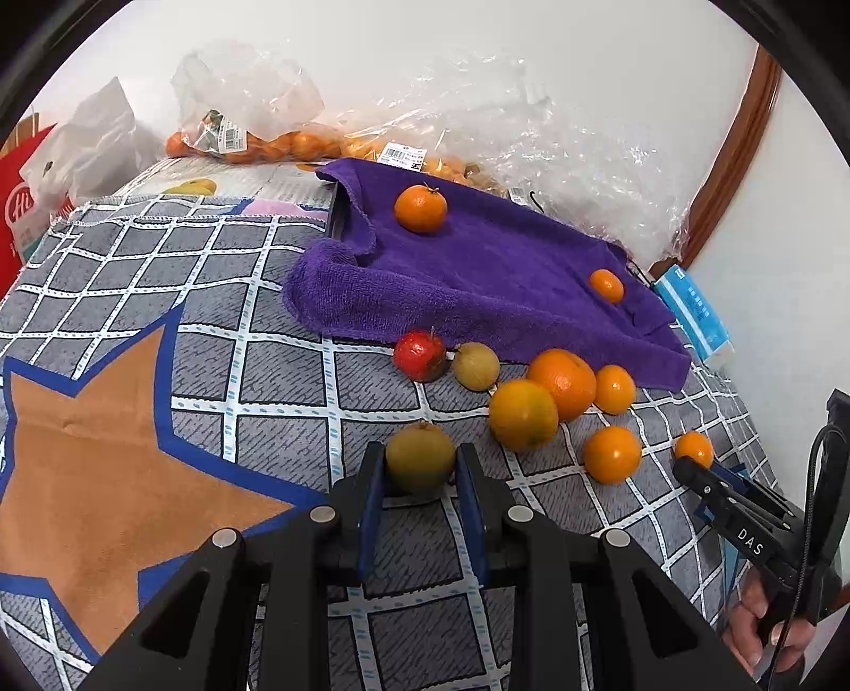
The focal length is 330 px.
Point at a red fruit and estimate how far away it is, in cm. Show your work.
Position in the image: (420, 351)
Endpoints: (402, 336), (440, 375)
Size in the image = sqrt((440 - 402)^2 + (375 - 336)^2) = 54 px
Real size ≈ 2.6 cm
Depth = focal length * real size / size in the image = 330 * 2.6 / 54 = 15.9 cm
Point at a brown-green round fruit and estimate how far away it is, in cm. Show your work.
Position in the image: (420, 452)
Endpoints: (390, 475), (451, 440)
Size in the image = sqrt((451 - 390)^2 + (475 - 440)^2) = 70 px
Real size ≈ 2.4 cm
Depth = focal length * real size / size in the image = 330 * 2.4 / 70 = 11.3 cm
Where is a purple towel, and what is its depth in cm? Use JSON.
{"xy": [503, 277], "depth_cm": 25.0}
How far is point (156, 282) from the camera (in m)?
0.14
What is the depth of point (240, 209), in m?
0.21
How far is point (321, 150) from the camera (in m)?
0.33
